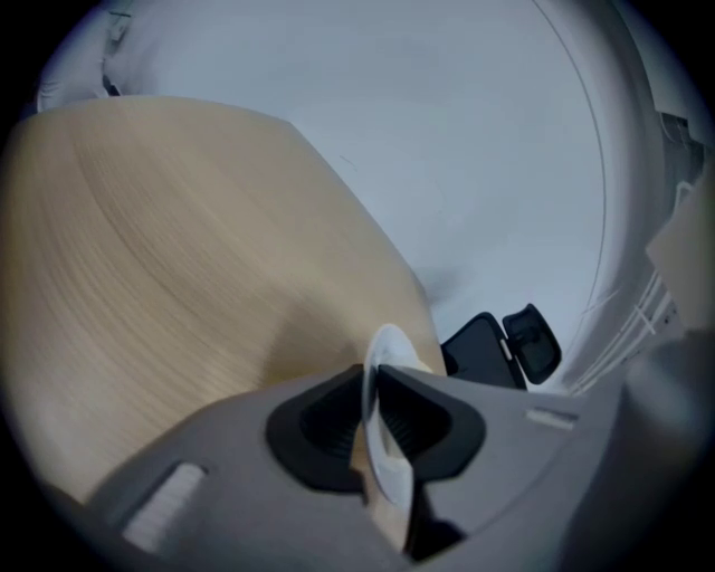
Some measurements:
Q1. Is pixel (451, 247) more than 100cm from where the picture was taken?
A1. no

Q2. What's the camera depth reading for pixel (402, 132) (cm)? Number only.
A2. 46.3

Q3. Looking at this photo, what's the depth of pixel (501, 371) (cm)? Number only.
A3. 52.7

